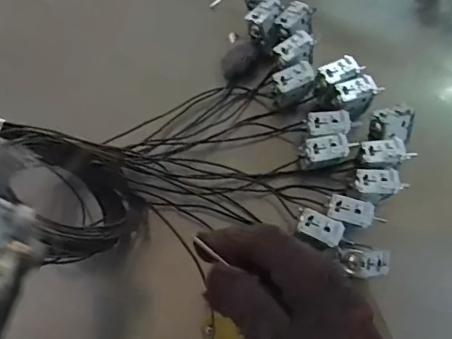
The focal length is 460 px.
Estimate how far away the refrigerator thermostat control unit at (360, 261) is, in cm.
41.5
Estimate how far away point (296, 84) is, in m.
0.46
